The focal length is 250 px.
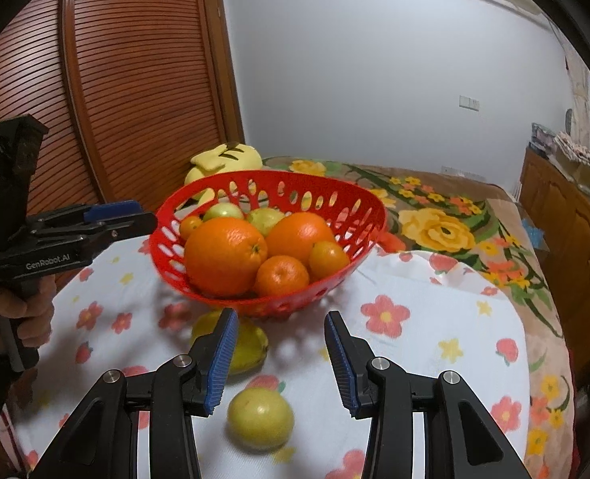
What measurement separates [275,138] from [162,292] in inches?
84.04

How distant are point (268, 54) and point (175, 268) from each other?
2.151 meters

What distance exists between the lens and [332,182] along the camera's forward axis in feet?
1.024

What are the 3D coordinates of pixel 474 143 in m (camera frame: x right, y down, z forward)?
(1.441, -0.776, 1.465)

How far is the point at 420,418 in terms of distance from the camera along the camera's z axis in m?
0.152

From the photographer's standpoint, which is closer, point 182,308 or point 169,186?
point 182,308

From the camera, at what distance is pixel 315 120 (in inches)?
75.70

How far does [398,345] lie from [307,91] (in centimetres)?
206.1

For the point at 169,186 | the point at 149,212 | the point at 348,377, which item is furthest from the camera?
the point at 169,186

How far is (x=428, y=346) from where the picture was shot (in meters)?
0.206

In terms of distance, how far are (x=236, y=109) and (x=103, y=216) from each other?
216.5 centimetres

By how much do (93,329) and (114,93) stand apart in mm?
796

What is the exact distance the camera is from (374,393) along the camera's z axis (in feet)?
0.220

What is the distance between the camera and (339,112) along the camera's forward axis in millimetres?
1807

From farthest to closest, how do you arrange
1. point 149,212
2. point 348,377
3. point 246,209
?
1. point 246,209
2. point 149,212
3. point 348,377

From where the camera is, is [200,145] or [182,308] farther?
[200,145]

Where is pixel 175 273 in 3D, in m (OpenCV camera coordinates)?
(-0.117, 0.033, 0.220)

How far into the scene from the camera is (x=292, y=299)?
0.545 ft

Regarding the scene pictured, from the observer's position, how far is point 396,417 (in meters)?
0.052

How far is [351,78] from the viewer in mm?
1587

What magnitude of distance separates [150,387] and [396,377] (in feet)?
0.273

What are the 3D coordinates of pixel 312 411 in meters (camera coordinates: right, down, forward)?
(0.017, 0.144, 0.170)

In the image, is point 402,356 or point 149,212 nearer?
point 149,212
